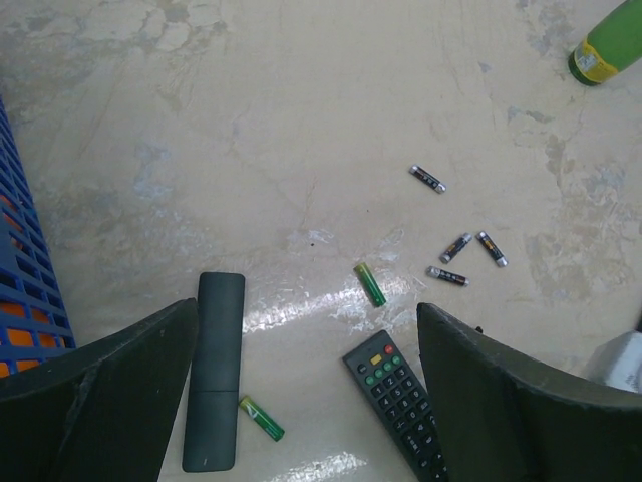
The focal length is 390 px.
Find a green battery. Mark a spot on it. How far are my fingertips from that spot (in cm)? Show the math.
Where the fingertips would meet: at (305, 308), depth ≈ 14.8 cm
Green battery: at (246, 404), depth ≈ 30.5 cm
Ahead = object depth - fingertip depth = 30.5 - 14.8 = 15.7 cm
Right of the fingertips ≈ -5.5 cm
Down from the fingertips ≈ 10.1 cm
Distance = √(ahead² + right² + down²) = √(15.7² + (-5.5)² + 10.1²) = 19.5 cm
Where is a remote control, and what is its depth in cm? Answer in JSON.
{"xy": [395, 394], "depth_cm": 32.8}
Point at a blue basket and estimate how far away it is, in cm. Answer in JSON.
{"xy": [36, 335], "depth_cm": 21.7}
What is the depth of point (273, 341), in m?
0.334
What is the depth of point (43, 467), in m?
0.066
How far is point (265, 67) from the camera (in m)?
0.415
